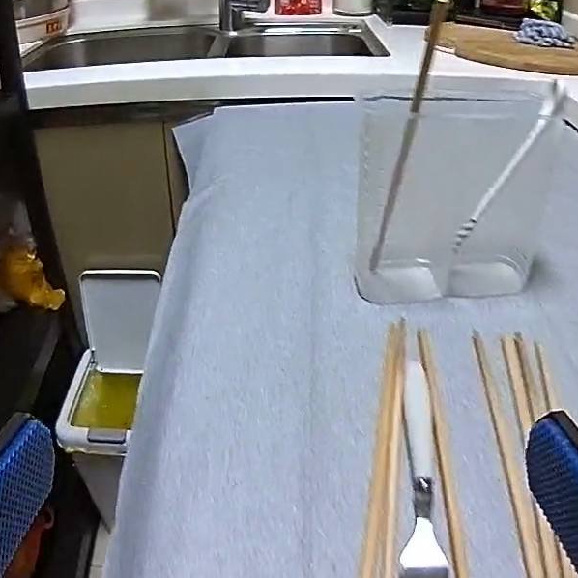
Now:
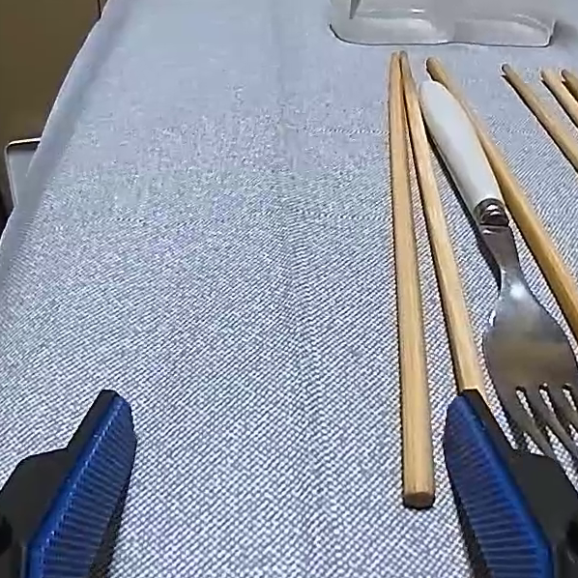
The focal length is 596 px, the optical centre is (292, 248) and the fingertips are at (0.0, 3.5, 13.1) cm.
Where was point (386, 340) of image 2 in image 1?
[353, 561]
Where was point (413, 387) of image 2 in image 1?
out of view
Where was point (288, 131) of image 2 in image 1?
[314, 414]
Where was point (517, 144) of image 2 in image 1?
[463, 415]
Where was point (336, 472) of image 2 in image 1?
out of view
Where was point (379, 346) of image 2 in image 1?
[349, 564]
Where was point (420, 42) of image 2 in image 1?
[421, 298]
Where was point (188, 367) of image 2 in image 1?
[252, 571]
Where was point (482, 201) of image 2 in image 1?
[420, 476]
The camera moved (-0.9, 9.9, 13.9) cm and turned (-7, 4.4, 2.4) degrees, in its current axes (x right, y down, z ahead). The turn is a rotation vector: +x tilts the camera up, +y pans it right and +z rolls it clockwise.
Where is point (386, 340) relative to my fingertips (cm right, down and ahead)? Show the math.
In image 1: (353, 561)
Lens distortion: too large to triangulate
Depth: about 14.5 cm
Right of the camera = (x - centre x) * depth / focal length = (386 - 292) * 14.5 / 596 = 2.3 cm
Down from the camera = (y - centre y) * depth / focal length = (340 - 248) * 14.5 / 596 = 2.2 cm
Offset = (right, down, depth) - fingertips = (2.3, 2.2, 14.5) - (0.0, 3.5, 13.1) = (2.3, -1.3, 1.4) cm
Is that point where the fingertips would close? no
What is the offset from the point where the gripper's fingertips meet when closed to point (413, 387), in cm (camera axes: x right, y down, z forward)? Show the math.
In image 1: out of view, so can't triangulate
Depth: about 13.1 cm
Right of the camera: about 2.8 cm
Down from the camera: about 3.2 cm
Offset = (right, down, depth) - fingertips = (2.8, 3.2, 13.1) - (0.0, 3.5, 13.1) = (2.8, -0.3, 0.0) cm
Is that point where the fingertips would close? maybe
